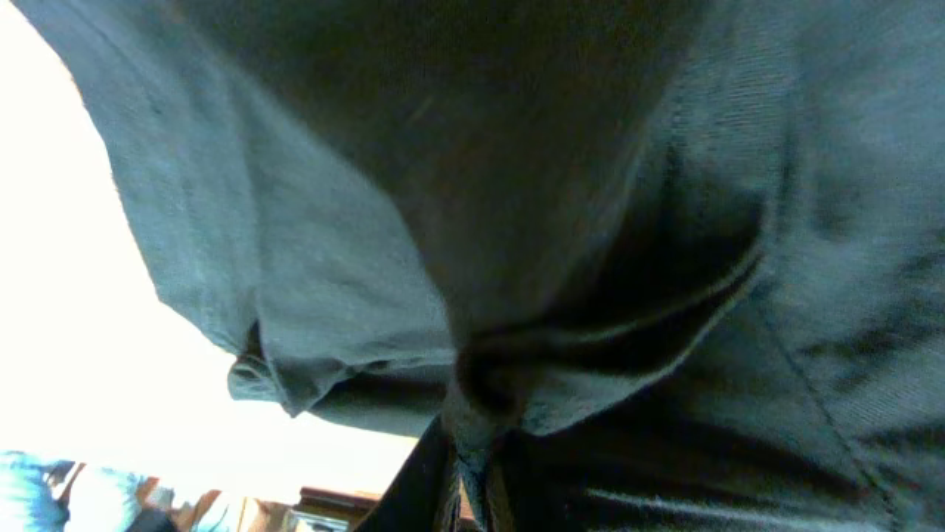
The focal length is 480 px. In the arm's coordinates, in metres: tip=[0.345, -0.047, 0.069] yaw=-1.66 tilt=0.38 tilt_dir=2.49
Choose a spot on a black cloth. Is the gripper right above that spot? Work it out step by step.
Black cloth: at (555, 154)
Going straight down, the gripper lands at: (523, 214)
Gap right in the image ≈ 0.007 m
Gap up in the image ≈ 0.025 m
Image right, in the arm's axes = (cos(yaw), sin(yaw)) = (cos(-1.66), sin(-1.66)) = (-0.089, -0.996)
Image up, in the arm's axes = (-sin(yaw), cos(yaw)) = (0.996, -0.089)
Move = gap right × image right + gap up × image up = 0.007 × (-0.089, -0.996) + 0.025 × (0.996, -0.089) = (0.024, -0.009) m
Goal = tip + move = (0.345, -0.047) + (0.024, -0.009) = (0.369, -0.056) m
Length of the move = √(0.024² + (-0.009)²) = 0.026 m
Lined up (within 0.02 m)? 0.026 ≥ 0.02, so no
